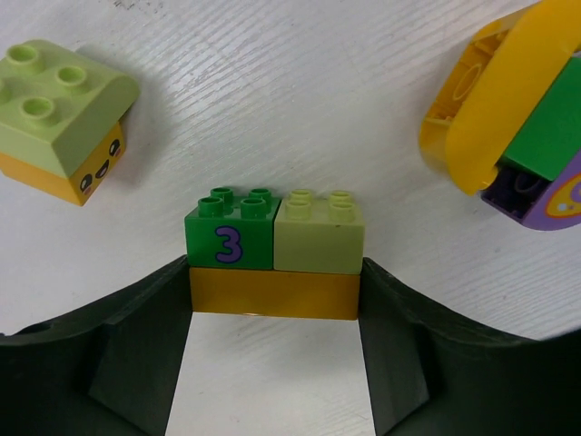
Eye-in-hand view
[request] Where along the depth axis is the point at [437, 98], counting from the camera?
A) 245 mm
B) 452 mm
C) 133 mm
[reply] C) 133 mm
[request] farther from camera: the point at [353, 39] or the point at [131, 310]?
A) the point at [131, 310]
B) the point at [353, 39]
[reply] B) the point at [353, 39]
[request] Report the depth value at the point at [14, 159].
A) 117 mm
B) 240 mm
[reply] A) 117 mm
